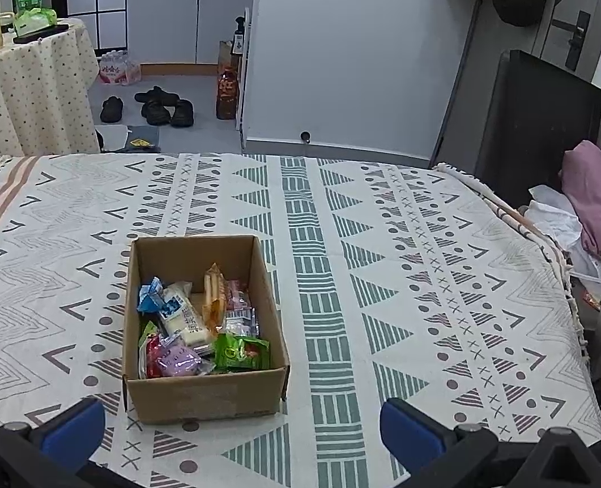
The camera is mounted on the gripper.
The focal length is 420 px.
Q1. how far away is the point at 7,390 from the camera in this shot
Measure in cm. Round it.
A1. 39

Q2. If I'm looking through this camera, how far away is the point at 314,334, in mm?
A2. 543

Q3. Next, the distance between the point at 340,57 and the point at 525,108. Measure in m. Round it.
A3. 1.01

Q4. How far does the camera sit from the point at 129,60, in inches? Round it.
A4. 99

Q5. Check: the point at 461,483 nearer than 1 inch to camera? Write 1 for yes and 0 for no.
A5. 0

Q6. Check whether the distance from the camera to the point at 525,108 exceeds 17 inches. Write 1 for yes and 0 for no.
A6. 1

